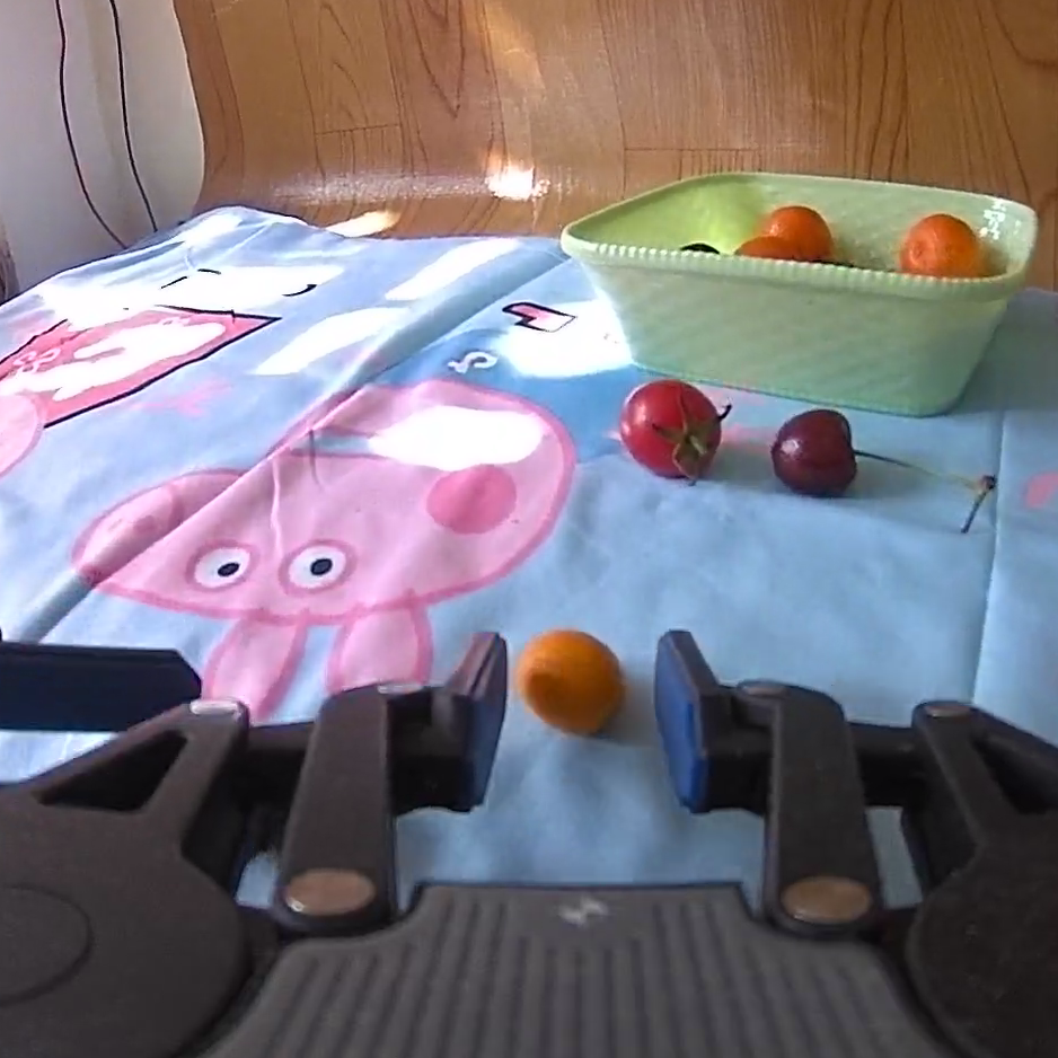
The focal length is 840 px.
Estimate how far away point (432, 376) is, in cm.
33.5
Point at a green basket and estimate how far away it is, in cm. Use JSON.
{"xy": [801, 356], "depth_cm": 27.9}
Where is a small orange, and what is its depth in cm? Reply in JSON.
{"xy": [570, 680], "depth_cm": 15.9}
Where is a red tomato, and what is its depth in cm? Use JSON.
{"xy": [671, 430], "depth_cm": 24.1}
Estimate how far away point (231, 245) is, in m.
0.566
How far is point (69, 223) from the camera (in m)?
0.710
